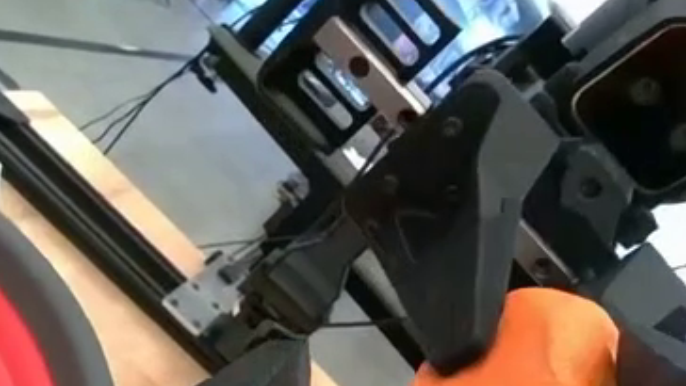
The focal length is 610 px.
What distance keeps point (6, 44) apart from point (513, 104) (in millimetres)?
2995

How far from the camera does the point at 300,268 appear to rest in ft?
2.00

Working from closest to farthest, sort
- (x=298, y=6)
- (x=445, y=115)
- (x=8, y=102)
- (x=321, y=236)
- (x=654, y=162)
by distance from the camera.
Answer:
(x=445, y=115) → (x=654, y=162) → (x=321, y=236) → (x=8, y=102) → (x=298, y=6)

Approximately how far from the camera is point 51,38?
10.123ft

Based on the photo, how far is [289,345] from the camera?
9.7 centimetres

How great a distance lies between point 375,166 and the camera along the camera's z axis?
17.1cm

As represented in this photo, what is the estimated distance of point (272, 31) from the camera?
3.925 feet

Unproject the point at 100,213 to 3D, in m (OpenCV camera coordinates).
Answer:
(-0.254, 0.024, 0.671)

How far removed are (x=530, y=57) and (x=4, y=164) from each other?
0.54 m

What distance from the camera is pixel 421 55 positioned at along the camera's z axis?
0.601 ft

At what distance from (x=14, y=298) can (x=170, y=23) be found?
490.4 cm

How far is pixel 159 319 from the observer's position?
0.62 metres

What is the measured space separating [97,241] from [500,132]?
1.833 feet

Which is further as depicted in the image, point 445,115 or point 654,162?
point 654,162

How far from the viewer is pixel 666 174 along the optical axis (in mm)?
182

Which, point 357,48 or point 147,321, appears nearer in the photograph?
point 357,48

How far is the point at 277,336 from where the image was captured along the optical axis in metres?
0.63

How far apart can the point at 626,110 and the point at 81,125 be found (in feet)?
9.10

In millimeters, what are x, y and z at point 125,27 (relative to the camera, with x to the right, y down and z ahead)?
(-1320, -1007, 3969)

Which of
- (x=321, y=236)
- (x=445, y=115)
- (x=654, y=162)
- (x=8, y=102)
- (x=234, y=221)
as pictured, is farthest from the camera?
(x=234, y=221)

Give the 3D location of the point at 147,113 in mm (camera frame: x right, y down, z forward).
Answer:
(-980, -394, 3251)

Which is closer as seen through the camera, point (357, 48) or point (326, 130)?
point (357, 48)

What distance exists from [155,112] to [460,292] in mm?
3389
